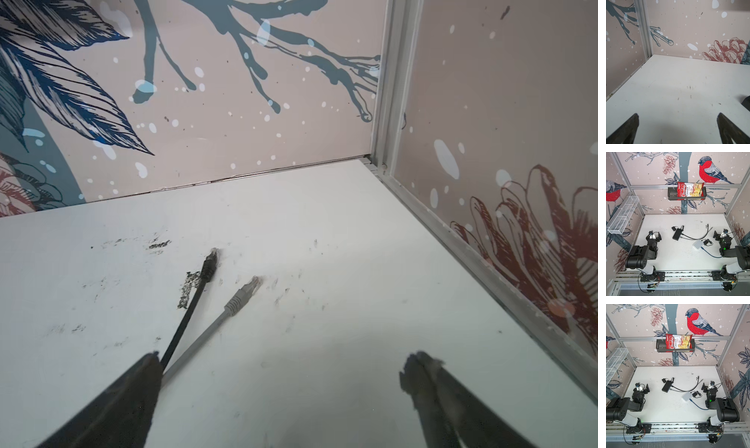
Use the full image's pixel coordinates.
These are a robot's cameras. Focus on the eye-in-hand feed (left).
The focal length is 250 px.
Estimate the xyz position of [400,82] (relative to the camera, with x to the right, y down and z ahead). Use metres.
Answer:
(0.167, -0.222, 0.427)

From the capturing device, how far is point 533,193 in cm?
26.6

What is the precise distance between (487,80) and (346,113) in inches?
8.72

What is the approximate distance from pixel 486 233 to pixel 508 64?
17.5cm

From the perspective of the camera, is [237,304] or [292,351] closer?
[292,351]

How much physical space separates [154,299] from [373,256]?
0.782 feet

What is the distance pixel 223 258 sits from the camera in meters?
0.297

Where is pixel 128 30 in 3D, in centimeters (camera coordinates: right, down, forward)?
(-24.5, -26.0, 34.4)

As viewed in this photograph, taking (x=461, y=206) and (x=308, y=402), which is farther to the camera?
(x=461, y=206)

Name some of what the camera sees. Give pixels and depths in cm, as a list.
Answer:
- pale grey plug (245, 296): 24.6 cm
- black moulded plug (210, 264): 27.5 cm

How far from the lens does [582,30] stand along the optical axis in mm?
209

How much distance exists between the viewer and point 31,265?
0.984 feet

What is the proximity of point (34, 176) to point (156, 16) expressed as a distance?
330 millimetres

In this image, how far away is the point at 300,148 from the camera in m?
0.490

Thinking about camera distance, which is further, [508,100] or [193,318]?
[508,100]

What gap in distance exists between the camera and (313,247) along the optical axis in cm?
30.5

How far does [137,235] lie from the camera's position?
33.6 centimetres

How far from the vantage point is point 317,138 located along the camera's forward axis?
486mm
